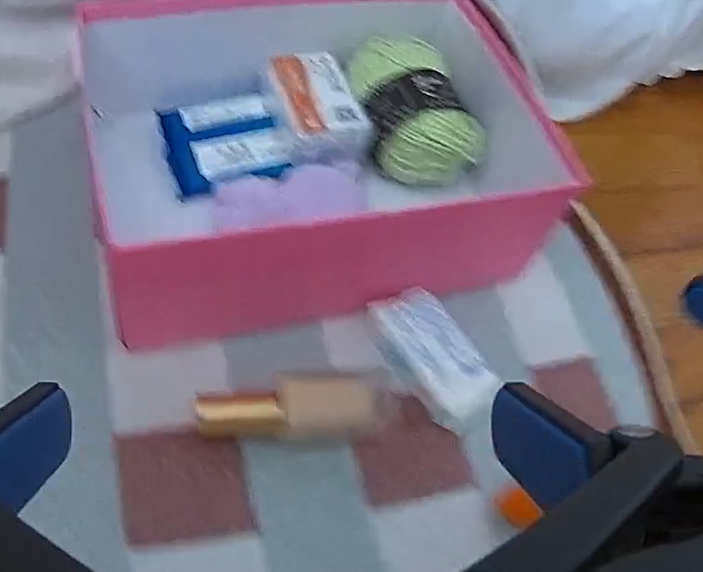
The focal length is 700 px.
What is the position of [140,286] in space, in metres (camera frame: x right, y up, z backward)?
(-0.106, -0.001, -0.339)

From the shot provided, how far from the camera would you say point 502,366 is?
1.475ft

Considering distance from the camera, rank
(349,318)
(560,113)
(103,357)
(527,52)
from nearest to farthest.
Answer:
1. (103,357)
2. (349,318)
3. (527,52)
4. (560,113)

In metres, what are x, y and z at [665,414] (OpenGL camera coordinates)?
(0.225, -0.094, -0.457)

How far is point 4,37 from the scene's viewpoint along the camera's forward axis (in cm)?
42.5

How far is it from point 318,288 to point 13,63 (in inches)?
10.87

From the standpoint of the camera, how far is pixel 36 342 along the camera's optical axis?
38.6 cm

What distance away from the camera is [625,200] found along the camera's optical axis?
577mm

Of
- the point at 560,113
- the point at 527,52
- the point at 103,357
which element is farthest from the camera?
the point at 560,113

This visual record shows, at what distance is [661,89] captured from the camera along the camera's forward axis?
2.274 ft

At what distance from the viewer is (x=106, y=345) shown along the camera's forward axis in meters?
0.397

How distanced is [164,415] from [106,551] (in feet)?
0.284

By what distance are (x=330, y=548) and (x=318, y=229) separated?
0.566ft

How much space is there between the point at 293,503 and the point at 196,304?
0.122 meters

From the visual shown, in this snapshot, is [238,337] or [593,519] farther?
[238,337]

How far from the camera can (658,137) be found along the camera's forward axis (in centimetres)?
64.1

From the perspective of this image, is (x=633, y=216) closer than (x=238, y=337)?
No

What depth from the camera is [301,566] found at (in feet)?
1.156

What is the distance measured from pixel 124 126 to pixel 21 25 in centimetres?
10.9

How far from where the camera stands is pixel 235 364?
16.13 inches

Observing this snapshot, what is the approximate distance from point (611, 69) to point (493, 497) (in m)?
0.384

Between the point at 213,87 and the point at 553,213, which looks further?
the point at 213,87

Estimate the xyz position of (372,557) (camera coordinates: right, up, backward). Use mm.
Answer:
(14, -149, -363)
